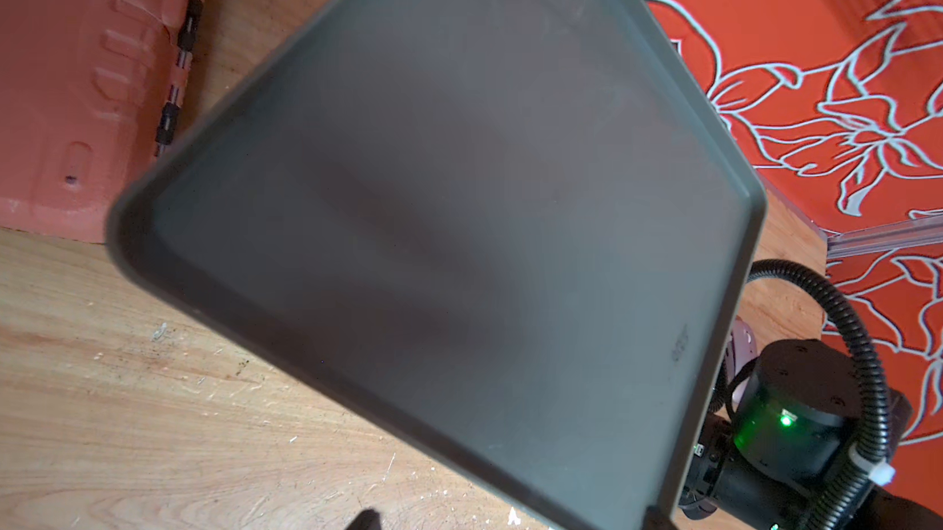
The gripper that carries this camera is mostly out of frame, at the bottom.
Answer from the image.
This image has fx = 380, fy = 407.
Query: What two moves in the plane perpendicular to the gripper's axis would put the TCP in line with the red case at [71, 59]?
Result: left by 21.8 cm, then up by 10.7 cm
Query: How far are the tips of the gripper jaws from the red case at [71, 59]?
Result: roughly 29.2 cm
